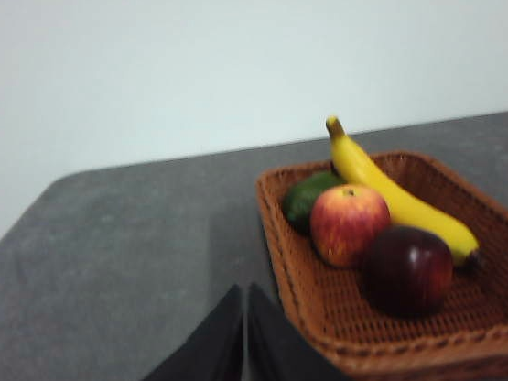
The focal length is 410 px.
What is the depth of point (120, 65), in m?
0.67
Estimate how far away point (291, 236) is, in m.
0.40
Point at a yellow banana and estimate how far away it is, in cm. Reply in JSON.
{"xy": [395, 197], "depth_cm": 39.6}
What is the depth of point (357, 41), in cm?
69.3
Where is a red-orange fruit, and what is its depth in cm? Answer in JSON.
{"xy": [350, 224], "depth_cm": 34.1}
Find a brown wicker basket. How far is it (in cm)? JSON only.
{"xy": [330, 321], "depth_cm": 31.6}
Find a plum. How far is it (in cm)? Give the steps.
Location: (408, 270)
Opposite edges: (393, 315), (419, 230)
Span in the image = √((419 − 393)² + (315 − 230)²) = 89 px
Physical span ≈ 6.5 cm
Depth = focal length × physical span / span in the image = 410 × 6.5 / 89 = 29.9 cm
